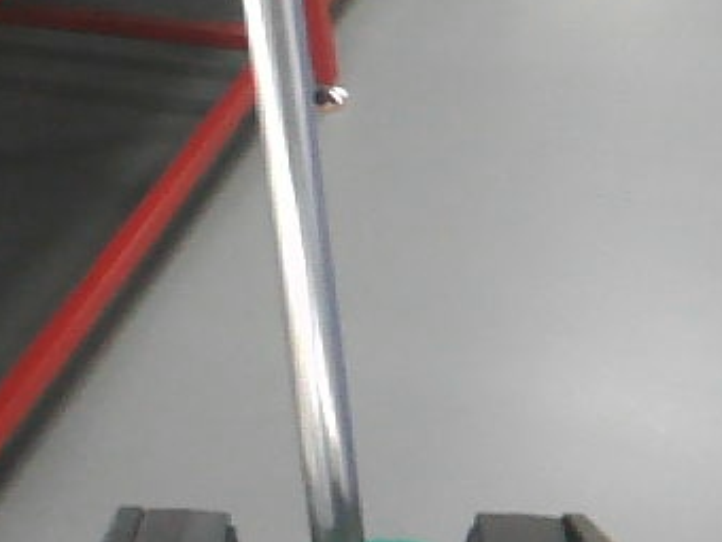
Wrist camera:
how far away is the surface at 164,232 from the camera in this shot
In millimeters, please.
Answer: 1955 millimeters
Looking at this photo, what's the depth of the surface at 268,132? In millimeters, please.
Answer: 131 millimeters
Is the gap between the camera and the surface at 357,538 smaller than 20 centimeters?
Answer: yes
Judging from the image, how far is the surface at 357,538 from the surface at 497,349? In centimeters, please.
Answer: 155.8 centimeters
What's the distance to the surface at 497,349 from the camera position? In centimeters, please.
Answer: 165.0 centimeters
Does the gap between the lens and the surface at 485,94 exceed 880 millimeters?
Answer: yes
